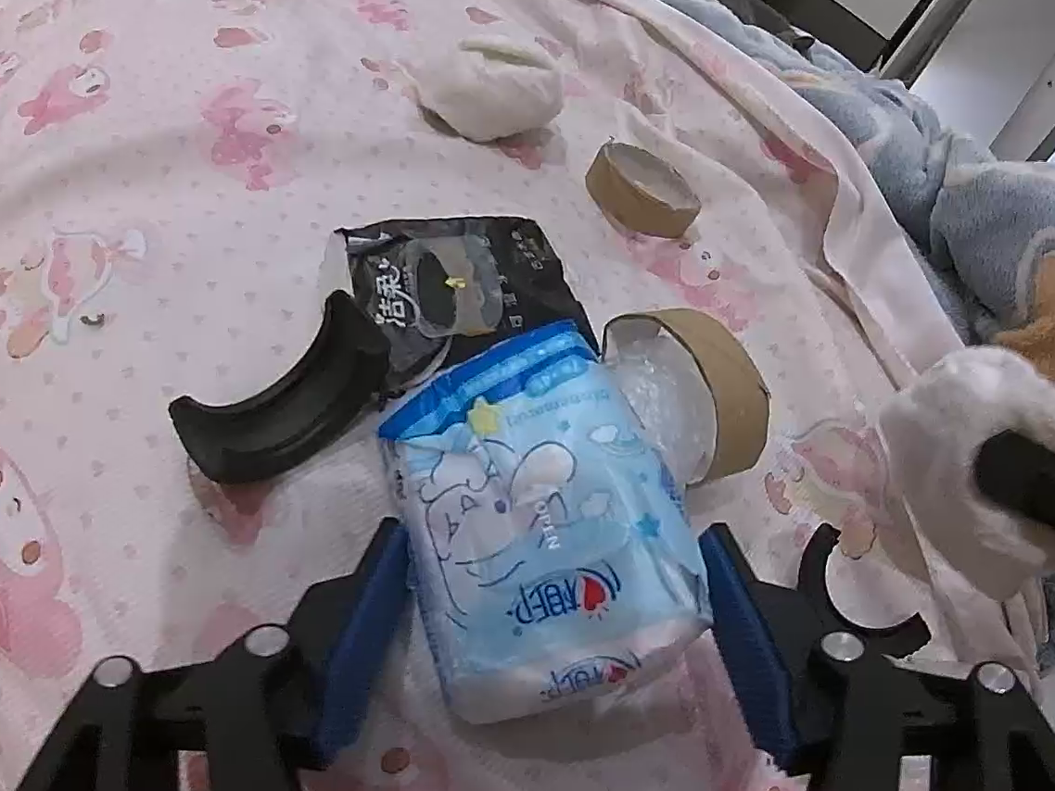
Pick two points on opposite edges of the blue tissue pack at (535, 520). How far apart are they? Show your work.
Real size ≈ 5.5 cm
Edge pixels: (413, 557), (674, 480)
Apparent size = √((674 − 413)² + (557 − 480)²) = 272 px
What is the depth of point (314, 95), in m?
0.214
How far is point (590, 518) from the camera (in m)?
0.104
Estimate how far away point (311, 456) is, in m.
0.125
